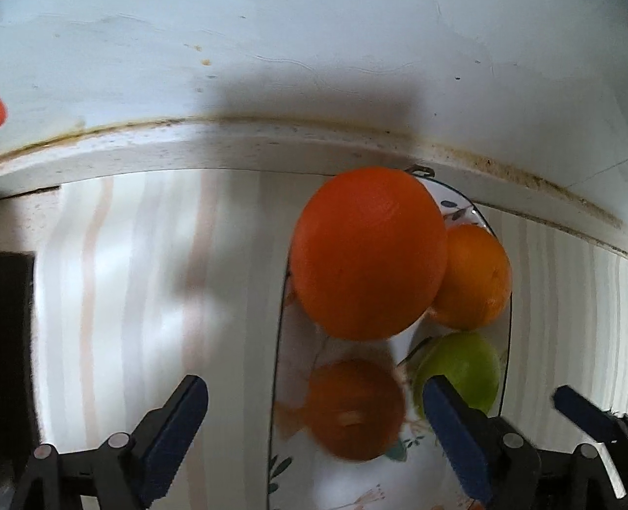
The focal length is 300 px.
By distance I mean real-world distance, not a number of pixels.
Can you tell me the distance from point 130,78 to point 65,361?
0.193m

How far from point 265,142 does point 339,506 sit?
243 millimetres

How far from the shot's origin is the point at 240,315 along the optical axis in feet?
0.590

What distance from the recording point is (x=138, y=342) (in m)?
0.167

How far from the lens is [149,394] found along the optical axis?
0.526 feet

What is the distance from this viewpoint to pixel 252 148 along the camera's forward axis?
17.4 cm

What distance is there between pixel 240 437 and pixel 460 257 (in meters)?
0.173

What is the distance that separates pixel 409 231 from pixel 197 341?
0.458 ft

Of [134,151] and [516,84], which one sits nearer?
[516,84]

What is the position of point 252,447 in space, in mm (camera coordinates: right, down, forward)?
(-41, 124, 163)

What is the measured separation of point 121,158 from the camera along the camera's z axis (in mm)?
167

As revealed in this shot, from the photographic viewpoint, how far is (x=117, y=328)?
0.166m

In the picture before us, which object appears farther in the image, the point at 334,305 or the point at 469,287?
the point at 469,287

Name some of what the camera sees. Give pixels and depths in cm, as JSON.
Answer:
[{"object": "green apple", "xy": [464, 371], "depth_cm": 13.8}, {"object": "lighter orange", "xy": [476, 278], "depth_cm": 14.7}, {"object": "large deep-orange fruit", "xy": [368, 253], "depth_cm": 11.6}, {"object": "striped counter", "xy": [125, 275], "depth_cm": 17.4}, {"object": "floral plate", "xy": [336, 496], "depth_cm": 15.3}]

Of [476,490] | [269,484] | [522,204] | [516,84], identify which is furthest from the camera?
[522,204]

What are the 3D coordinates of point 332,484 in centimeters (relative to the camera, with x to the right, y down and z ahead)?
(1.2, 15.0, 15.5)

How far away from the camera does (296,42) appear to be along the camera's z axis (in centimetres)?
10.7

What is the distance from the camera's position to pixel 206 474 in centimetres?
15.3
